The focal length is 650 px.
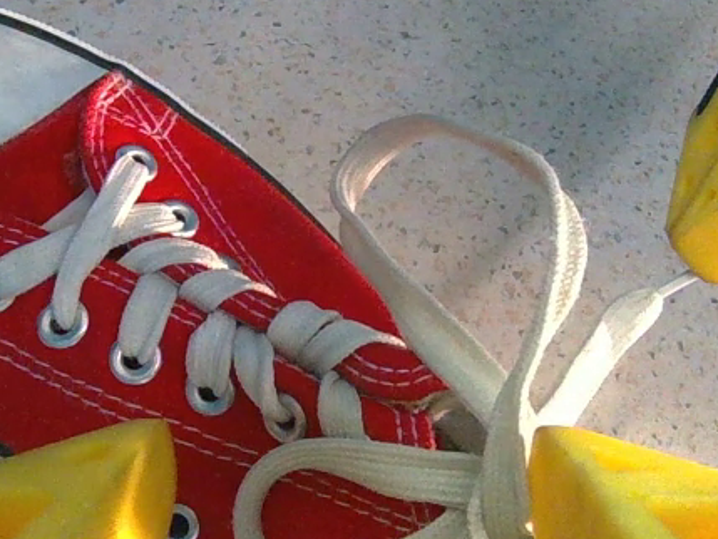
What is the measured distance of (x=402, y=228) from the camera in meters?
0.204

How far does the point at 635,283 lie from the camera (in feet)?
0.730

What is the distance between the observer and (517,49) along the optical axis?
254mm

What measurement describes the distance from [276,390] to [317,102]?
0.124 m

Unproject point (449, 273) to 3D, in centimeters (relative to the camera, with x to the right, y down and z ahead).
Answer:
(2.8, 0.1, 20.3)

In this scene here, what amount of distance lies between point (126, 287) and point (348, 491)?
5.7cm

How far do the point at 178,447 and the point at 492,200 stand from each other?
138 millimetres

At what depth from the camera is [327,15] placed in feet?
0.760

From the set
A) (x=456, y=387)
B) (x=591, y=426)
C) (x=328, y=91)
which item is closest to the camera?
(x=456, y=387)

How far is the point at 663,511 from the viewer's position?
7.2 cm

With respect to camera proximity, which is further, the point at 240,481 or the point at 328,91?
the point at 328,91

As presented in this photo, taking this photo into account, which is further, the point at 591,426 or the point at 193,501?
the point at 591,426

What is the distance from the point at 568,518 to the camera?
0.082 meters

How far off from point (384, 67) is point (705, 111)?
10.9 centimetres

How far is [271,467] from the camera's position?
11.2cm

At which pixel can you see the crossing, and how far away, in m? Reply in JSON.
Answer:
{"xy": [507, 449], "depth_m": 0.097}

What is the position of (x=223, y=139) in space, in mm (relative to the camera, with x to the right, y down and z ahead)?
(-34, -33, 163)

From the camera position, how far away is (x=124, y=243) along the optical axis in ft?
0.433
